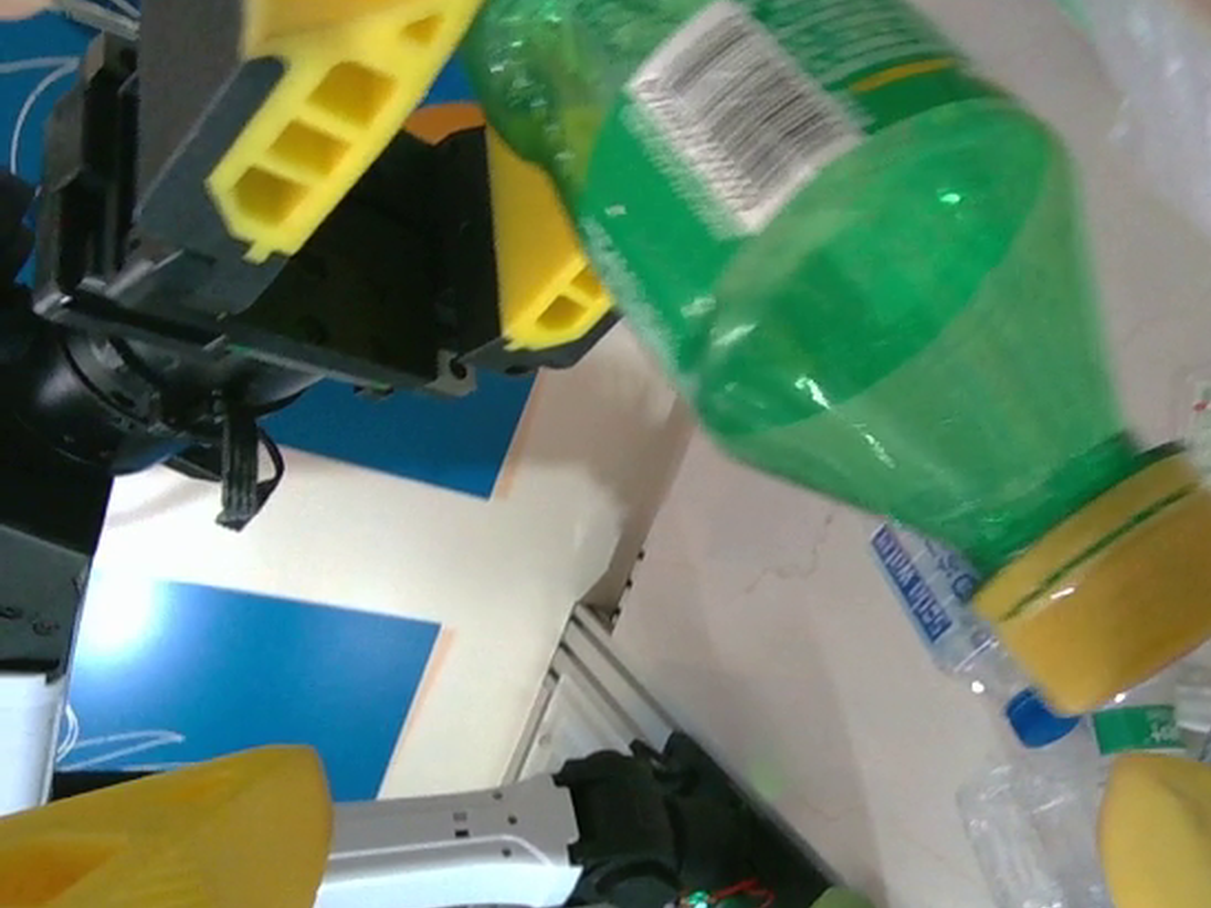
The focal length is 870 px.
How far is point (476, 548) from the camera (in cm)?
78.5
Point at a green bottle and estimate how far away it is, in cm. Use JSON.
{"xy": [840, 281], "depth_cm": 9.7}
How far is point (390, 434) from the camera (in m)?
0.71
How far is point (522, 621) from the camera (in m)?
0.84
